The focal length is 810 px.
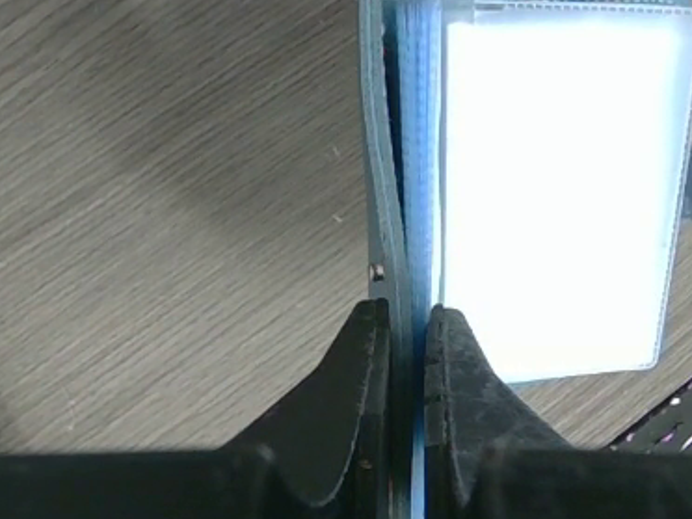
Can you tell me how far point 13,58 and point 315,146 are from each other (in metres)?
0.089

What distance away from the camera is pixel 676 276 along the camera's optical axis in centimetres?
33.5

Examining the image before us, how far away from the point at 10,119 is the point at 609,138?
15.8 cm

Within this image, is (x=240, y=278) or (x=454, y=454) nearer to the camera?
(x=454, y=454)

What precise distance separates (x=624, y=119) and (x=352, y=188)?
0.113 m

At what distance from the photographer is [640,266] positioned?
18.8cm

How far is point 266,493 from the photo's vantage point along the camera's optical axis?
37 millimetres

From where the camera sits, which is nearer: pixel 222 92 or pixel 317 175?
pixel 222 92

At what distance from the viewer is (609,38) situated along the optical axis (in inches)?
6.40

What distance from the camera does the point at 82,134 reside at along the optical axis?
232 millimetres

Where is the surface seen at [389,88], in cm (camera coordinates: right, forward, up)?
(0.8, 13.8, 3.0)

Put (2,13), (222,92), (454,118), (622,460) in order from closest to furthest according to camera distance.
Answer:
(622,460) → (454,118) → (2,13) → (222,92)

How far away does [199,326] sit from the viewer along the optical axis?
26.9cm

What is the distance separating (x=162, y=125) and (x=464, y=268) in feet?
0.374

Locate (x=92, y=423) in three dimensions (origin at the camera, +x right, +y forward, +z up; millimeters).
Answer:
(-81, 270, -52)

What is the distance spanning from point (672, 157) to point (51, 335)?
0.610ft

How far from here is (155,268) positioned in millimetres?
256

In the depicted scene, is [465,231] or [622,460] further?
[465,231]

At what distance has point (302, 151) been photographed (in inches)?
10.07

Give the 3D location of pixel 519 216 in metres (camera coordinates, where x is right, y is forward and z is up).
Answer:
(0.037, 0.168, 0.009)

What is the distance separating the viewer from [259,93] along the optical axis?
0.243m

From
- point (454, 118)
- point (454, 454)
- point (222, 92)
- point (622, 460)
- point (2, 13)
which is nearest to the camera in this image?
point (622, 460)
